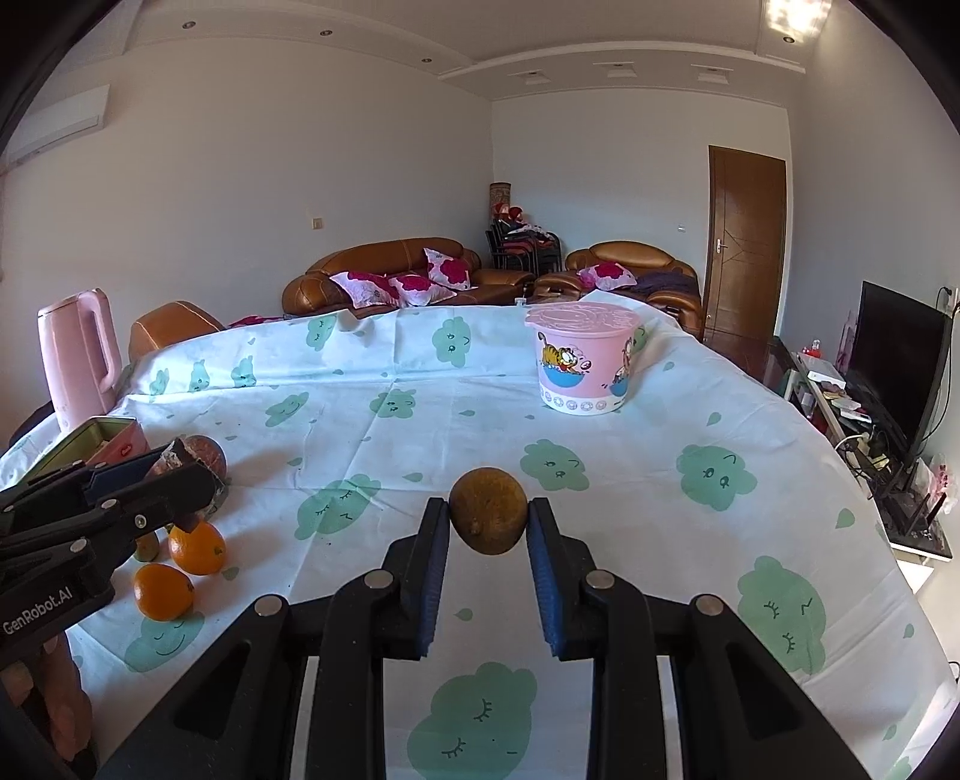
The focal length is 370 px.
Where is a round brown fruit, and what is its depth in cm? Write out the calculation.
Position in the image: (488, 502)
Endpoints: (488, 467), (488, 554)
Span in the image = 554 − 467 = 87 px
Physical span ≈ 2.8 cm
Depth = focal length × physical span ÷ span in the image = 370 × 2.8 ÷ 87 = 11.9 cm
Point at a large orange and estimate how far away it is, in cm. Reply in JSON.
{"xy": [198, 551], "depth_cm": 15.2}
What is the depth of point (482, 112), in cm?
342.3
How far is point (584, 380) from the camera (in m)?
0.30
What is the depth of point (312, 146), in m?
2.07
